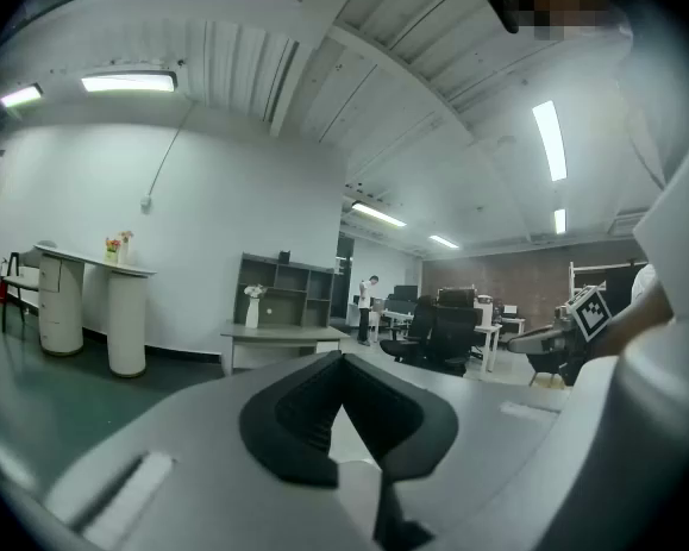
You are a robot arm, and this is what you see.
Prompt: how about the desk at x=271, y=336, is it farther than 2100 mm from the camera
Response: no

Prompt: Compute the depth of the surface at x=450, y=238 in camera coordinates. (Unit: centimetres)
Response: 472.8 cm

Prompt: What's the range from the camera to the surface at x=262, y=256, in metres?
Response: 1.600 m

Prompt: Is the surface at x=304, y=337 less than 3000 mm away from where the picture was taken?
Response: yes

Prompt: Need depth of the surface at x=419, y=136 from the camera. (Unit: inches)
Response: 68.0 in

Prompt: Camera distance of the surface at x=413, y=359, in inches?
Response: 69.4 in

